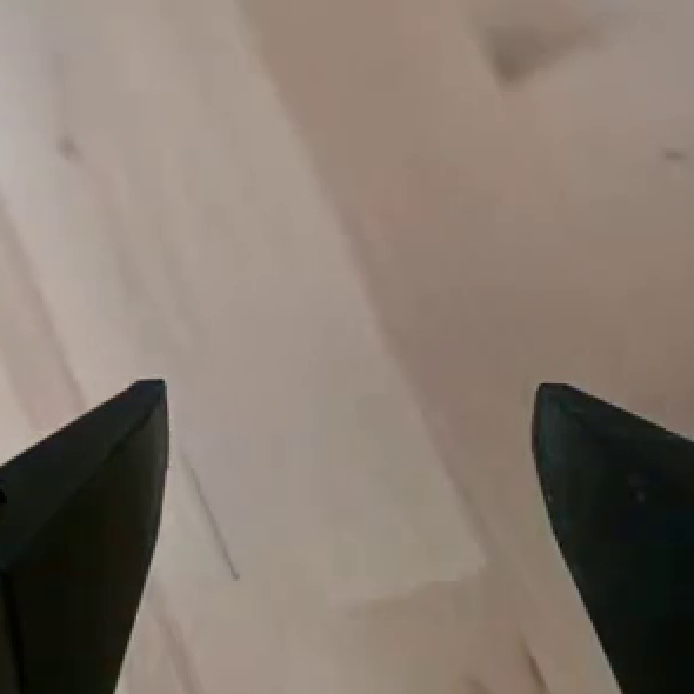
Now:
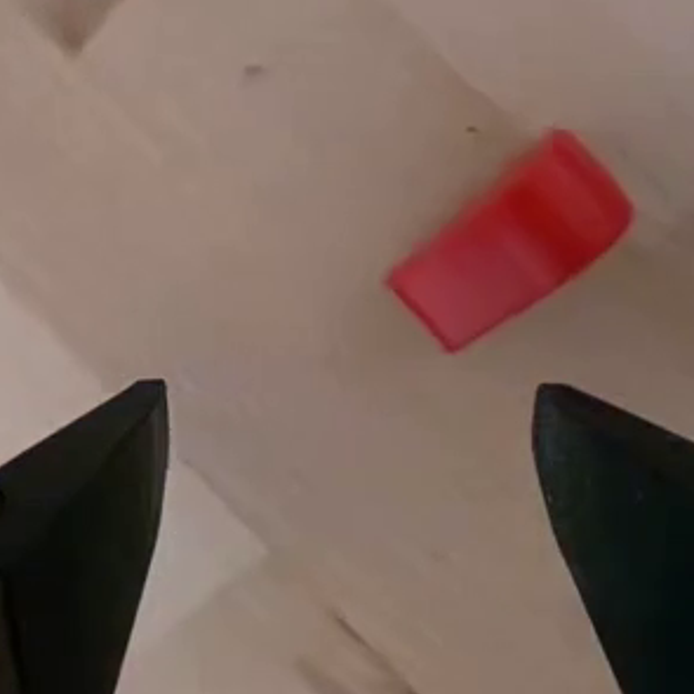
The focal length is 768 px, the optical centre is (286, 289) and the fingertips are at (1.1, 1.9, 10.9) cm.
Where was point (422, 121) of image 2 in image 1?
out of view
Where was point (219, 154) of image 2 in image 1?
[609, 216]
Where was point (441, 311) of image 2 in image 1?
out of view
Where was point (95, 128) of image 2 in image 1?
[497, 153]
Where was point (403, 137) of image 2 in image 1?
out of view
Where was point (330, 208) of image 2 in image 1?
out of view
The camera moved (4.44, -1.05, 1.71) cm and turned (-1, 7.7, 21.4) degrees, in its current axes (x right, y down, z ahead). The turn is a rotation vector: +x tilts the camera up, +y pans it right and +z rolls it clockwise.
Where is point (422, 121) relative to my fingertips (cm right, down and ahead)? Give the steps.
Match in image 1: out of view, so can't triangulate
Estimated depth ≈ 12.7 cm
Right of the camera = (x - centre x) × depth / focal length = (422 - 286) × 12.7 / 768 = 2.2 cm
Down from the camera = (y - centre y) × depth / focal length = (121 - 289) × 12.7 / 768 = -2.8 cm
From the fingertips = (right, down, depth) - fingertips = (2.2, -2.8, 12.7) - (1.1, 1.9, 10.9) = (1.1, -4.7, 1.8) cm
Between the fingers? no
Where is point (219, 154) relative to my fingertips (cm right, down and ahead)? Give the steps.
Match in image 1: (609, 216)
Lens distortion: small
With the camera's turn undone = (609, 216) rotated by (1, -7.7, -21.4) degrees = (448, 116)
Parallax in x = 448 - 219 = 229 px
Pixels from centre = 448 - 286 = 162 px
Depth = (focal length × move right - pixels from centre × move ahead) / parallax = (768 × 4.44 - 162 × 1.71) / 229 = (3409.92 - 277.02) / 229 = 3132.9 / 229 = 13.7 cm
Right of the camera = (x - centre x) × depth / focal length = (219 - 286) × 13.7 / 768 = -1.2 cm
Down from the camera = (y - centre y) × depth / focal length = (154 - 289) × 13.7 / 768 = -2.4 cm
From the fingertips = (right, down, depth) - fingertips = (-1.2, -2.4, 13.7) - (1.1, 1.9, 10.9) = (-2.3, -4.3, 2.8) cm
Between the fingers? no
